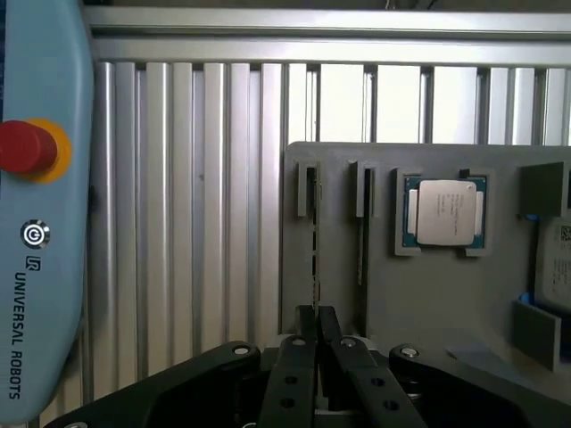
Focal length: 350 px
Question: How far from the camera would you say the processor chip at 443,211 is, in inches? A rough figure will do. Write numbers in words.
Answer: nine inches

Question: depth check: pixel 222,165 vs pixel 90,123, which is farther
Answer: pixel 222,165

Question: Out of pixel 91,73 and pixel 408,141, which one is the farther away?
Answer: pixel 408,141

Question: Tell me how far it is between pixel 90,123 and the processor chip at 443,211. [inches] A rough figure will do. Write numbers in words.
Answer: nine inches

Question: Please verify whether the lens is less than 5 inches from pixel 445,249.
Answer: nope

